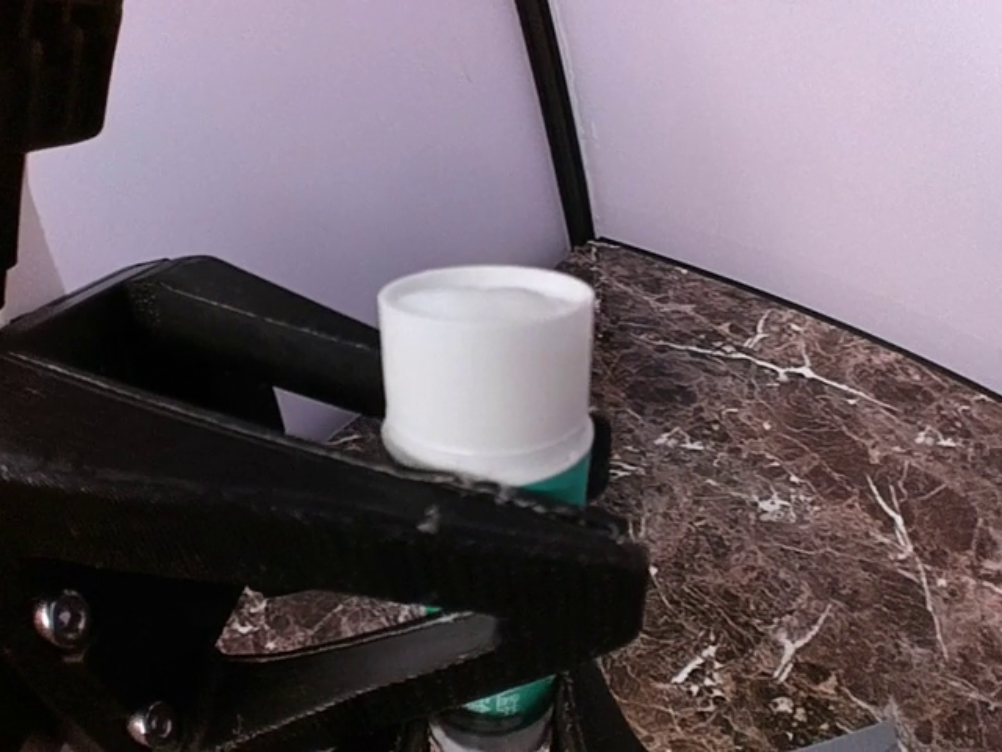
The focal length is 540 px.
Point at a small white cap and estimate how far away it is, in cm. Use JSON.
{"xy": [486, 343], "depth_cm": 4.8}
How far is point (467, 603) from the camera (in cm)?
4.8
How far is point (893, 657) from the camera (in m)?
0.26
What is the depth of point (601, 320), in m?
0.60
